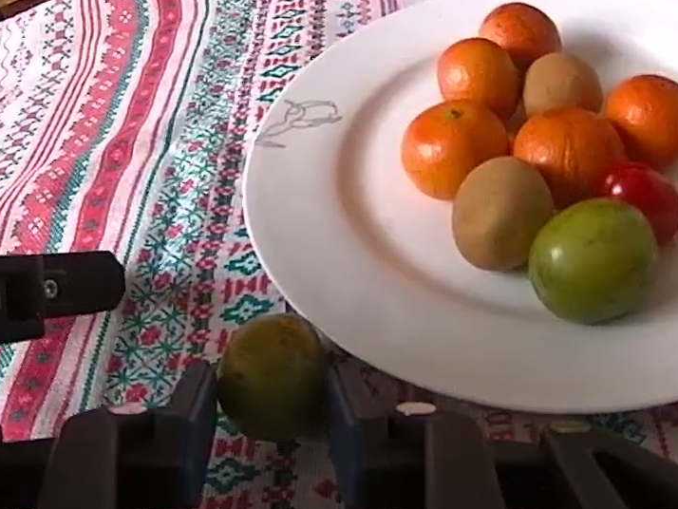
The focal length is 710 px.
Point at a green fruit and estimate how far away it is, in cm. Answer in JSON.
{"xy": [274, 376], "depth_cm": 13.6}
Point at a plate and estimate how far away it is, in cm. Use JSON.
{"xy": [327, 219], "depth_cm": 21.4}
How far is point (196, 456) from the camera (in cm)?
10.0
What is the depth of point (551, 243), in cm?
15.9
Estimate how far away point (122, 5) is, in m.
0.384
